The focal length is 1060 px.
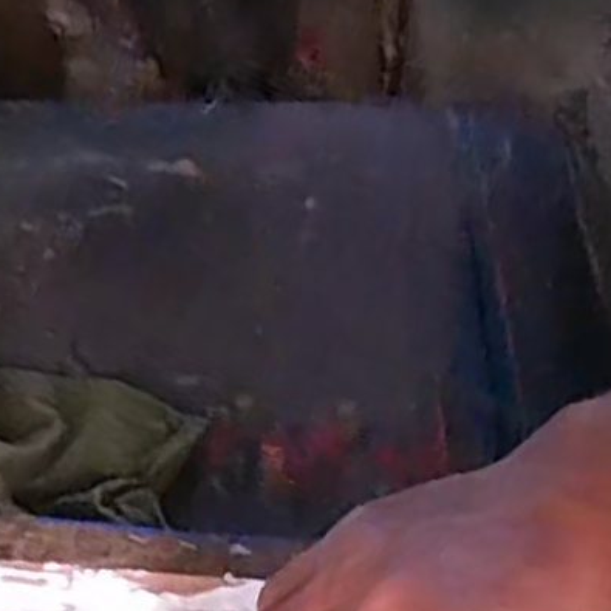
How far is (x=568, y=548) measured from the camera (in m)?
0.377

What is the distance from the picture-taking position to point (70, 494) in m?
0.555

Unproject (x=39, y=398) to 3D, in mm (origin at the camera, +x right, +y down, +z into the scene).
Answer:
(-152, 53, 602)

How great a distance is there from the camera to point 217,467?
0.596 meters

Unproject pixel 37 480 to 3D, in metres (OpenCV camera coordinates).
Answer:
(-0.142, 0.092, 0.563)

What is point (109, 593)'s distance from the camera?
513 mm

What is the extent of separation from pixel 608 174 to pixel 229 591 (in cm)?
43.3

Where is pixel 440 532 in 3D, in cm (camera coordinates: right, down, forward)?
(4.4, 7.6, 38.2)

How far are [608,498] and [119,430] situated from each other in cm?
28.2

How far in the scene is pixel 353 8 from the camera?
1.658 metres

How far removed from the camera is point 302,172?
747mm

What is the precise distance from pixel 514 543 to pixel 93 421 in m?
0.280

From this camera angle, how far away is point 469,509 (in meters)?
0.390

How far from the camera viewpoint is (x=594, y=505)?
384 mm

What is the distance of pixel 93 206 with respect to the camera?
72.5cm
